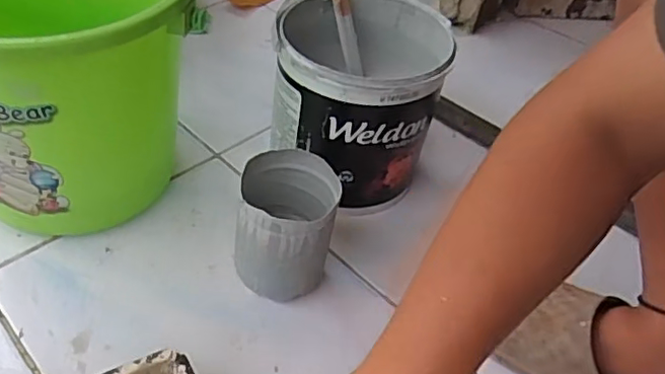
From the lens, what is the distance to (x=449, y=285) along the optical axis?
0.34m

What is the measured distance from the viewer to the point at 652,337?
51.9 cm

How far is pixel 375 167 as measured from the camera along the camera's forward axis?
63.2 cm

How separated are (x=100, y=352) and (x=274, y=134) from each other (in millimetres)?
292

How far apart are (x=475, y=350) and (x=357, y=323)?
24.3cm

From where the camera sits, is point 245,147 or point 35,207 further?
point 245,147

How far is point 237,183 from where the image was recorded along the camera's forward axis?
0.69 meters

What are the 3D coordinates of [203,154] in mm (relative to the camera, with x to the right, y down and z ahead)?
(-159, -40, 711)

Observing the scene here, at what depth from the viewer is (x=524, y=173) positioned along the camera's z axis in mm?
342

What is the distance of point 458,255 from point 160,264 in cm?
34.0

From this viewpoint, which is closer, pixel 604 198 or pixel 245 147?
pixel 604 198

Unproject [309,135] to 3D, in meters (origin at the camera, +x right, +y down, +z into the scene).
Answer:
(-0.025, -0.053, 0.608)

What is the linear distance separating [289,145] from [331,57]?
0.555ft

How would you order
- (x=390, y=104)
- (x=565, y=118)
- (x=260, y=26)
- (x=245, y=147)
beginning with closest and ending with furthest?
(x=565, y=118) < (x=390, y=104) < (x=245, y=147) < (x=260, y=26)

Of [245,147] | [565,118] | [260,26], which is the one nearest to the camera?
[565,118]

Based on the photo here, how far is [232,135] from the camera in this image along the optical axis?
28.84 inches

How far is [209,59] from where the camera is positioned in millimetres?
795

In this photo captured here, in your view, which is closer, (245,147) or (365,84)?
(365,84)

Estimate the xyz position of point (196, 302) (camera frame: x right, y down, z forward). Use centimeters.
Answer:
(-13.0, 11.0, 55.5)

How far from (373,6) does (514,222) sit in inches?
16.17

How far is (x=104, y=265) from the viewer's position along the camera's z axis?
571 millimetres

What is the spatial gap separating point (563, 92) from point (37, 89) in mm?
369

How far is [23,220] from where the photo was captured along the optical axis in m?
0.56
